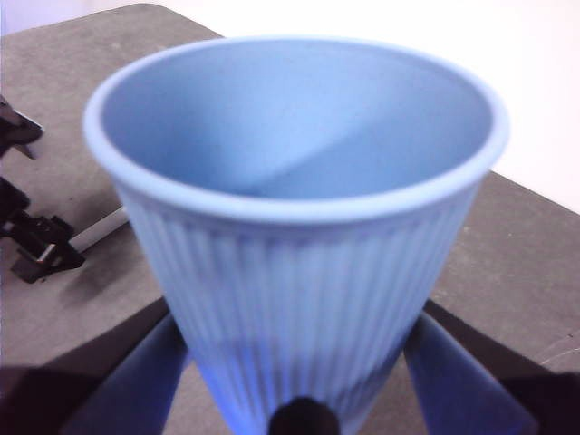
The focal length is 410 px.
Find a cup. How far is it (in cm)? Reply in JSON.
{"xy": [299, 227], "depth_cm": 5.4}
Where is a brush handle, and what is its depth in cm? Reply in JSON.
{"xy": [98, 229], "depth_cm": 48.3}
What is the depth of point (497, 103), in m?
0.074
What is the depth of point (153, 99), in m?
0.093
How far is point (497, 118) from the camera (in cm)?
7.1
